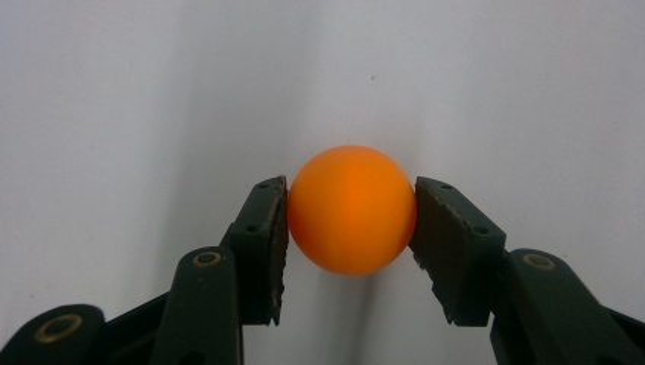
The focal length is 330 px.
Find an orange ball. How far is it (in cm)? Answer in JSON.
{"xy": [352, 203], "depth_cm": 8.4}
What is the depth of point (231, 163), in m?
0.160
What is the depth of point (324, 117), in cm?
15.3
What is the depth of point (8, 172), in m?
0.182
